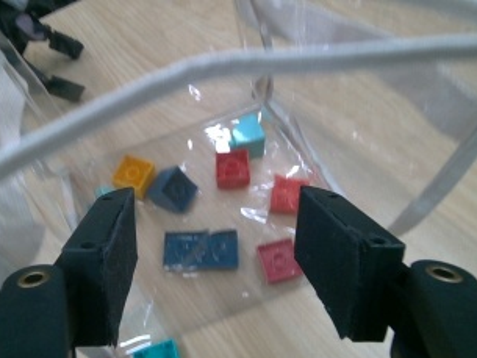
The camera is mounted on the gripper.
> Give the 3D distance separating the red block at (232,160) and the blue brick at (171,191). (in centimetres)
6
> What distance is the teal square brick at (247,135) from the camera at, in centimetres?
32
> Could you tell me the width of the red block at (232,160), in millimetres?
29
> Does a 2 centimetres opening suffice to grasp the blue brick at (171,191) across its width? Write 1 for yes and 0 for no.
0
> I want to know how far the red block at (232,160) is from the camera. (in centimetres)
32
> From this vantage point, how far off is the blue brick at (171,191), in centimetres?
31
